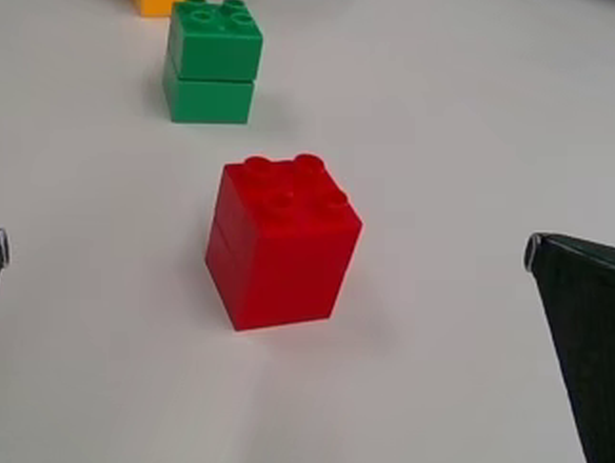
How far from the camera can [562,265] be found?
0.097 metres

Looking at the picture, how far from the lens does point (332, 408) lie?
0.663 feet

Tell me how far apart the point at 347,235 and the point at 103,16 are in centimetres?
20.2

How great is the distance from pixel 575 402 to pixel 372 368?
0.124 metres

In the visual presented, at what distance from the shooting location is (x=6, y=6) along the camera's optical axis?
33.1cm

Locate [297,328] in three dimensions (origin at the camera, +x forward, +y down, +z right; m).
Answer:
(0.222, 0.028, -0.003)

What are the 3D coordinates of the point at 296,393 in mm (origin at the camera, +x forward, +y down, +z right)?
(203, 43, -3)

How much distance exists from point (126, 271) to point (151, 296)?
0.040 feet

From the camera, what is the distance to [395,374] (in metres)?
0.217

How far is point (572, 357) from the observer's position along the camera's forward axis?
3.74 inches

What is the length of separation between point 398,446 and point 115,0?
26.2cm

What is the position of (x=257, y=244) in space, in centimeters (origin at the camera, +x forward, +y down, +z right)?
(19.8, 0.3, -1.3)

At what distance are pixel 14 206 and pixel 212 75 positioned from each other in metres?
0.093

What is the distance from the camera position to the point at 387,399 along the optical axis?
0.688ft

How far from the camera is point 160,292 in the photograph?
0.220 meters

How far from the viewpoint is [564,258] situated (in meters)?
0.097

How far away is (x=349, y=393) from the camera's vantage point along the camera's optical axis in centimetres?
20.8
